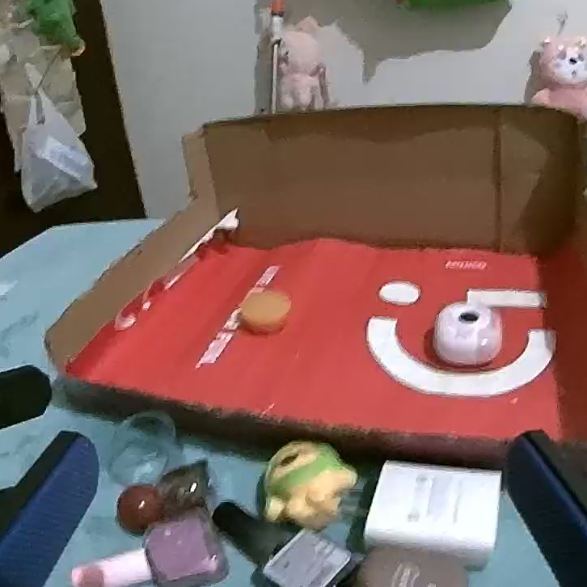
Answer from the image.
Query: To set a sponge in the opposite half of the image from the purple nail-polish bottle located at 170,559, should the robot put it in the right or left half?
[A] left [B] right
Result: B
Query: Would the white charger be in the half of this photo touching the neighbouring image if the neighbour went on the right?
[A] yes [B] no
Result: A
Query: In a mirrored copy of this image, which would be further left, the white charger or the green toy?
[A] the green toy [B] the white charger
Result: B
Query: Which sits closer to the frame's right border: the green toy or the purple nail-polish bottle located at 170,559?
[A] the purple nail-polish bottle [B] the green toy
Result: B
